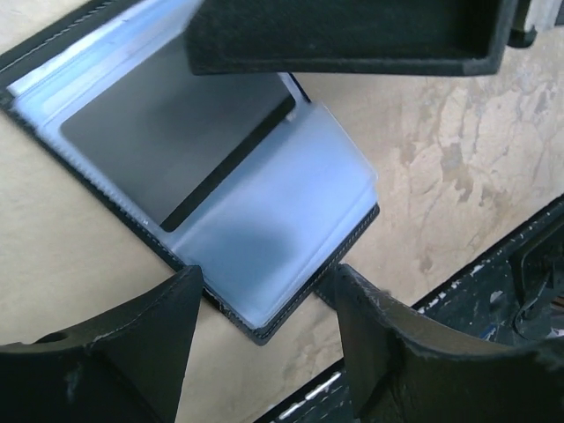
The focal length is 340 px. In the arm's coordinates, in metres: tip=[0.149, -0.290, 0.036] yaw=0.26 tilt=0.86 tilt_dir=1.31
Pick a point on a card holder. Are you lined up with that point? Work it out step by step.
Card holder: pixel (235, 175)
Where the gripper would land if it went straight down: (248, 262)
Gap right in the picture ≈ -0.006 m
Gap up in the picture ≈ 0.042 m
Picture right, in the arm's axes = (cos(yaw), sin(yaw)) = (cos(0.26), sin(0.26)) = (0.966, 0.257)
Picture up, in the arm's axes = (-sin(yaw), cos(yaw)) = (-0.257, 0.966)
Move = gap right × picture right + gap up × picture up = -0.006 × (0.966, 0.257) + 0.042 × (-0.257, 0.966) = (-0.017, 0.039) m
Goal = tip + move = (0.149, -0.290) + (-0.017, 0.039) = (0.132, -0.251) m
Length of the move = √((-0.017)² + 0.039²) = 0.043 m
Lined up (within 0.02 m)? 0.043 ≥ 0.02, so no
